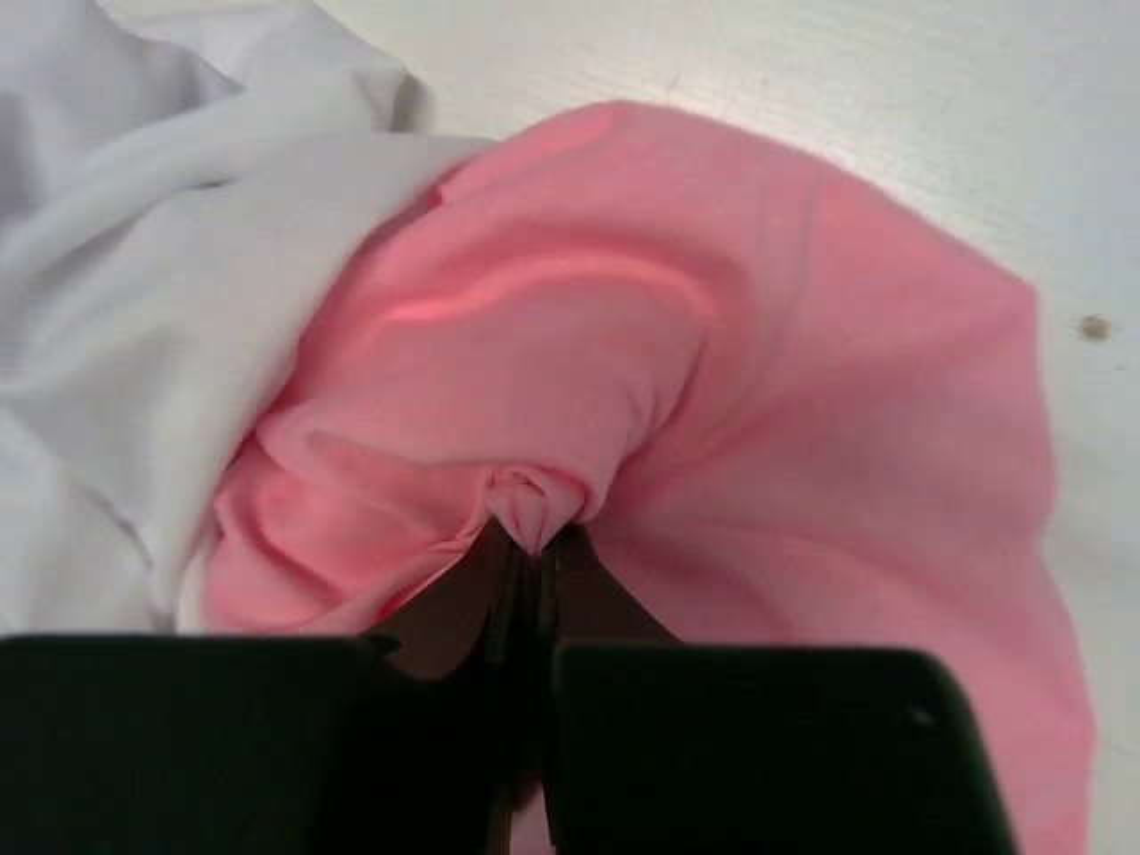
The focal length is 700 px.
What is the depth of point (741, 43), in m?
0.18
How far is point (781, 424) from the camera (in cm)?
16.0
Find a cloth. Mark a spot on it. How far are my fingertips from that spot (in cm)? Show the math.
Where the fingertips would meet: at (540, 516), depth ≈ 14.9 cm
Cloth: at (651, 328), depth ≈ 14.9 cm
Forward = object depth - fingertip depth = 14.9 - 14.9 = 0.0 cm
Right of the fingertips ≈ 2.3 cm
Down from the fingertips ≈ -4.0 cm
Distance = √(forward² + right² + down²) = √(0.0² + 2.3² + (-4.0)²) = 4.6 cm
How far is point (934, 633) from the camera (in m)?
0.16
